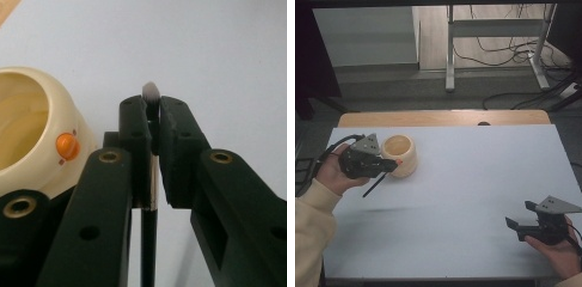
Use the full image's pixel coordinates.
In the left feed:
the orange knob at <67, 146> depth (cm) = 17.3
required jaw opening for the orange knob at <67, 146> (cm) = 1.5
